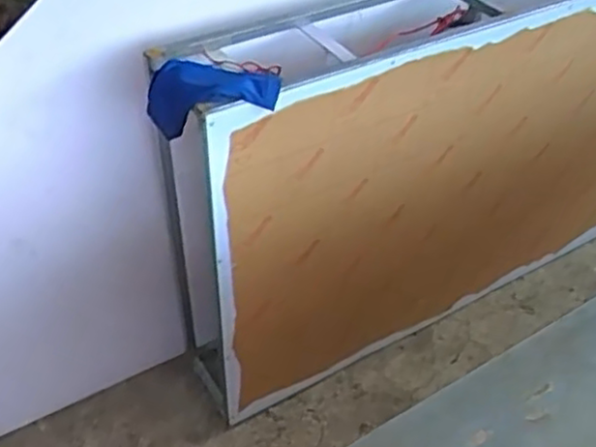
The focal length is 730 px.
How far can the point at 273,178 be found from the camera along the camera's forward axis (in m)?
1.188

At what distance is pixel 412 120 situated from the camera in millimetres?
1295

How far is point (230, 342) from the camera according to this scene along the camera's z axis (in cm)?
136.6

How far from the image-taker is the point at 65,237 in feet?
4.431

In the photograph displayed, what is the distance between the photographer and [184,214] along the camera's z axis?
1.295 m

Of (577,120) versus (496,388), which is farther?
(577,120)

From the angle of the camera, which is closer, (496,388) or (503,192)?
(496,388)

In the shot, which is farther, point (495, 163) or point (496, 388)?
point (495, 163)

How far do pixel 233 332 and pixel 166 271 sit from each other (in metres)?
0.231

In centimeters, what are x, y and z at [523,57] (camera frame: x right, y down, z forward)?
(42.8, -31.4, 139.0)

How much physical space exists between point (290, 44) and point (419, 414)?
73.2cm

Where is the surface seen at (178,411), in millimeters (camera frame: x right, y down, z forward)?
(-256, 403, 1558)

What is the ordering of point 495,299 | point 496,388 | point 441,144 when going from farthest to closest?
point 495,299, point 441,144, point 496,388

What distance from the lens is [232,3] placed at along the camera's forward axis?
1.216m

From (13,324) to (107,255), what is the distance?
247 millimetres

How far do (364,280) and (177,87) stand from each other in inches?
24.76

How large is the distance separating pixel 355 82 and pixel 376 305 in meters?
0.574

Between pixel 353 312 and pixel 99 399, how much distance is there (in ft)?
1.899

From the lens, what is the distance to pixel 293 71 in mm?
1188

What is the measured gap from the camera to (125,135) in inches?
48.62

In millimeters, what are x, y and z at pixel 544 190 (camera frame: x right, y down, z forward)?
(569, -77, 1691)

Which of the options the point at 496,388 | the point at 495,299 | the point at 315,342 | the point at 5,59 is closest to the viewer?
the point at 496,388

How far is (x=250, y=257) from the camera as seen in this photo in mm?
1255
